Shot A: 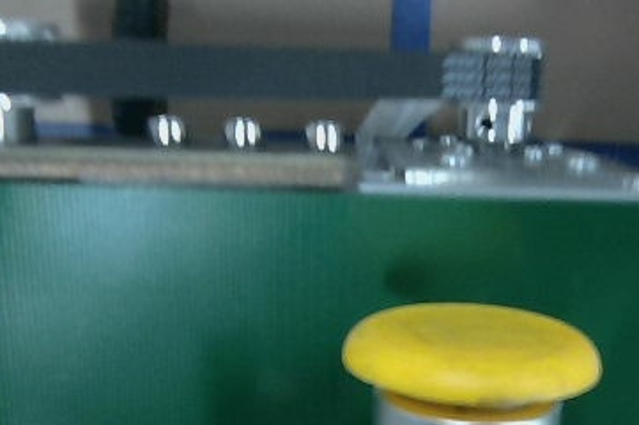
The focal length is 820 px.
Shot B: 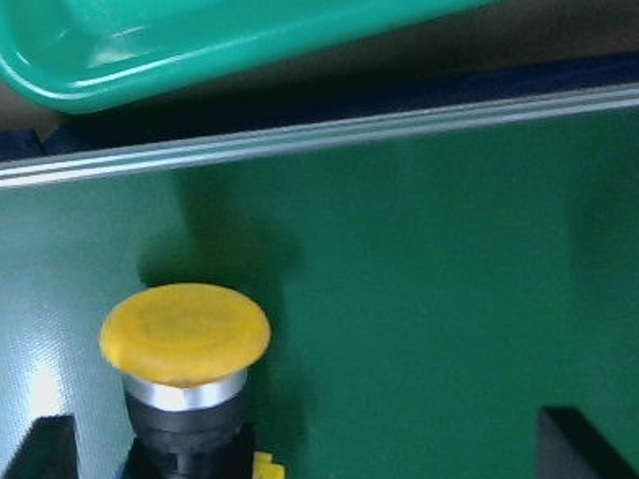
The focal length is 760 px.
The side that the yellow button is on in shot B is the left.
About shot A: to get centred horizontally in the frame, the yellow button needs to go left.
